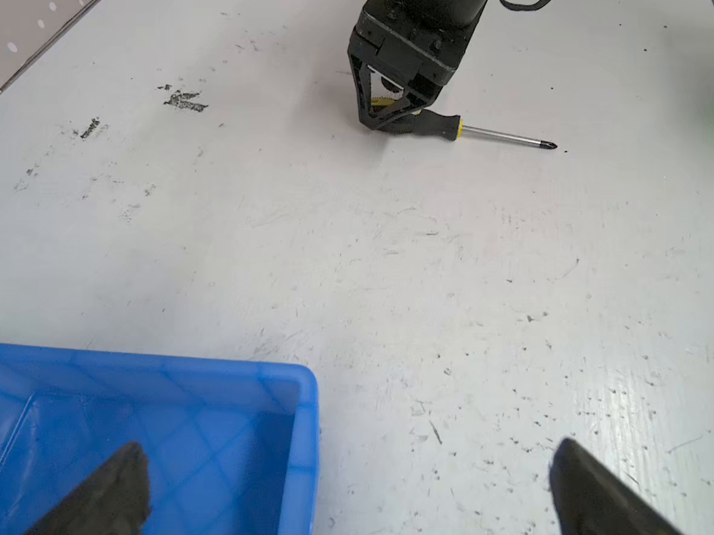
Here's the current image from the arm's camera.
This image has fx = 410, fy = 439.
You're trying to reach the thin shaft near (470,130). Move left or right?
a: left
b: right
b
How deep is the thin shaft relative to the fingertips, in the gripper's pointing direction?
a: 271 mm
b: 453 mm
a
